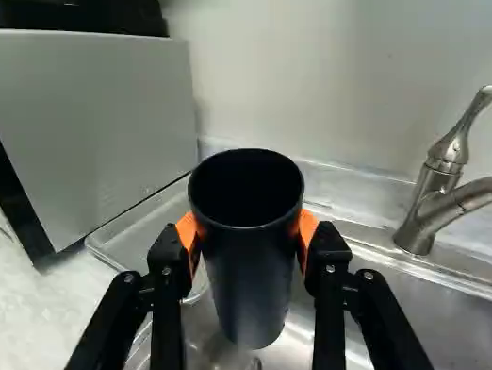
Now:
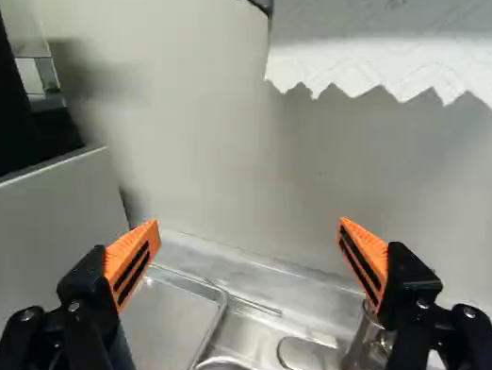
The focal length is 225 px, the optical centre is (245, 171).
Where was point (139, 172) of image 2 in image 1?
[207, 80]
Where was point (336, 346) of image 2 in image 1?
[384, 228]
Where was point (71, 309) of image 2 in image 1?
on the gripper
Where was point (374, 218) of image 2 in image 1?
[438, 100]
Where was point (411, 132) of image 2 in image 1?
[482, 0]
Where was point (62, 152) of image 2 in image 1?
[156, 36]
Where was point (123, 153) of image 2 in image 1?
[194, 62]
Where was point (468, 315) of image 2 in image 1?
on the gripper
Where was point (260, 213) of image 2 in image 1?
[320, 109]
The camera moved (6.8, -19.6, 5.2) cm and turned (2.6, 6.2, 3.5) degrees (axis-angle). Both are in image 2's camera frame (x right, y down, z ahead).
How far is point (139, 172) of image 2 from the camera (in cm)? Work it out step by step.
Same point in image 1: (207, 80)
Lens distortion: small
Without the rotation = (207, 80) rotated by (-2.6, -6.2, -3.5) degrees = (177, 93)
Disparity in y = 93 − 172 = -79 px
Pixels from centre = 93 − 171 = -78 px
Depth = (focal length × move down − pixels from centre × move ahead) ÷ disparity = (225 × (-19.6) − (-78) × 5.2) ÷ (-79) = (-4410 − (-405.6)) ÷ (-79) = -4004.4 ÷ (-79) = 50.7 cm
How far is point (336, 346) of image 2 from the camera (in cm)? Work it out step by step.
Same point in image 1: (384, 228)
Lens distortion: small
Without the rotation = (384, 228) rotated by (-2.6, -6.2, -3.5) degrees = (357, 228)
Disparity in y = 228 − 346 = -118 px
Pixels from centre = 228 − 171 = 57 px
Depth = (focal length × move down − pixels from centre × move ahead) ÷ disparity = (225 × (-19.6) − 57 × 5.2) ÷ (-118) = (-4410 − 296.4) ÷ (-118) = -4706.4 ÷ (-118) = 39.9 cm
